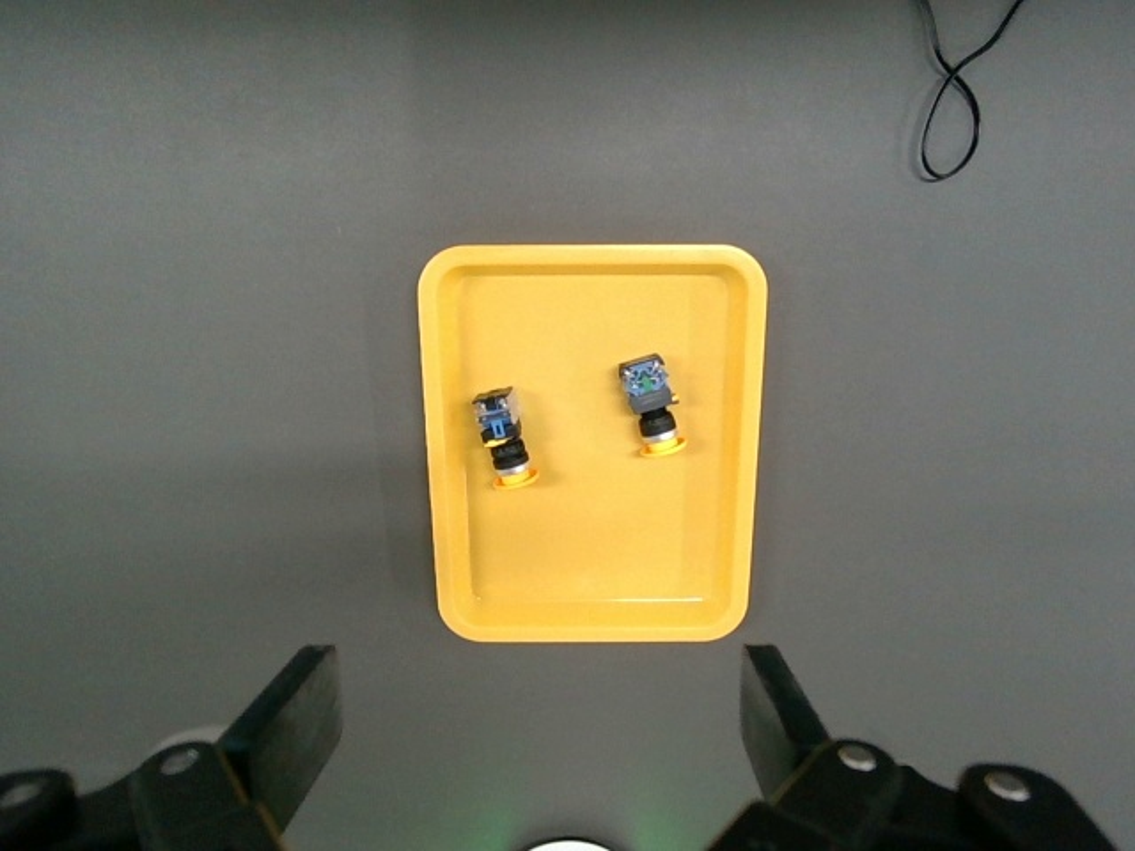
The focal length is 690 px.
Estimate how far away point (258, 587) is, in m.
0.615
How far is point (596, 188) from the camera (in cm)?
52.5
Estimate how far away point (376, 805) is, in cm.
67.5
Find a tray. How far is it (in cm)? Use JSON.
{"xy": [625, 548], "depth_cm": 60.0}
